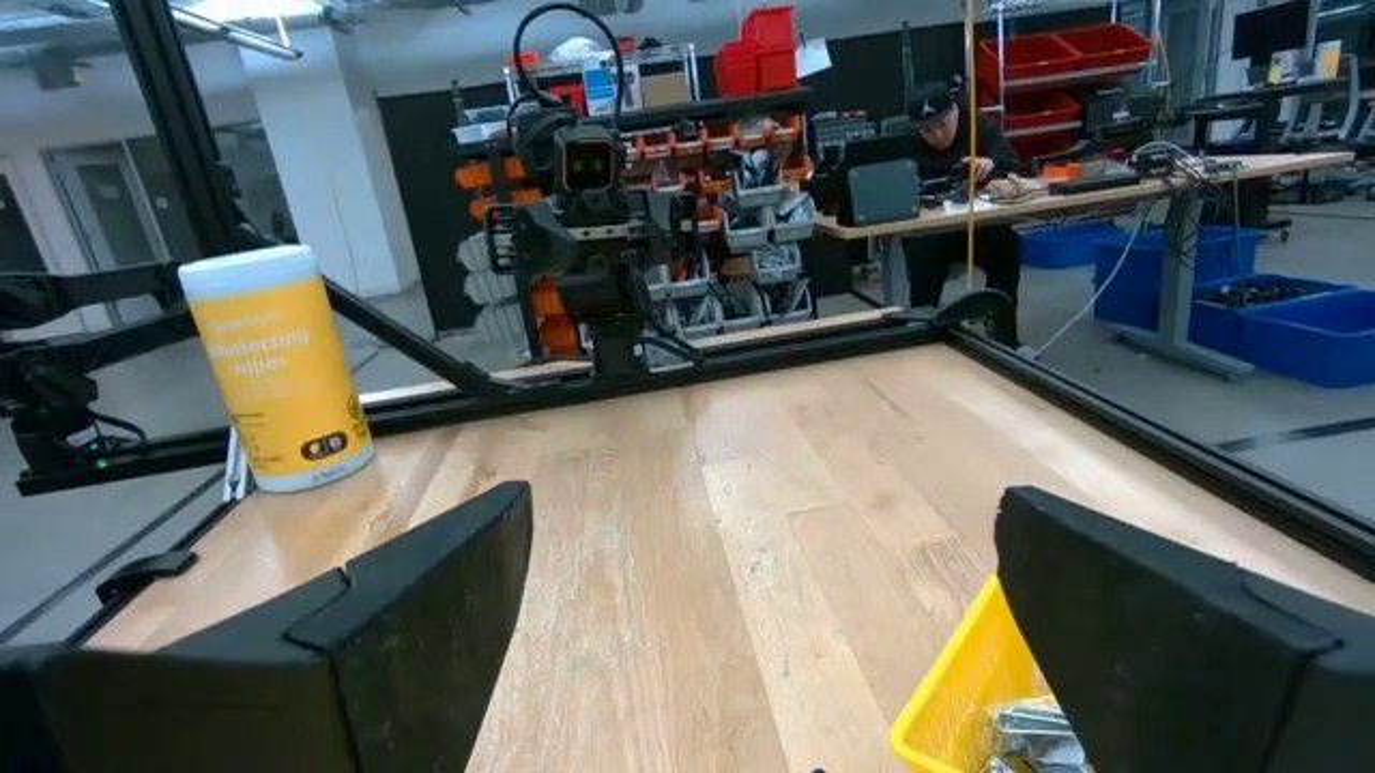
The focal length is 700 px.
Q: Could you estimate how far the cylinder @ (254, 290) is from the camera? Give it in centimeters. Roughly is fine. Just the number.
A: 58
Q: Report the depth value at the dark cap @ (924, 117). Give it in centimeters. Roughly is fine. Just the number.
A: 239
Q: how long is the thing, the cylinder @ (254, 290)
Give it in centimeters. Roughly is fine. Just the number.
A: 21
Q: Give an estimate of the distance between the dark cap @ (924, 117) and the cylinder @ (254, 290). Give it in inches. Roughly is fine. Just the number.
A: 91
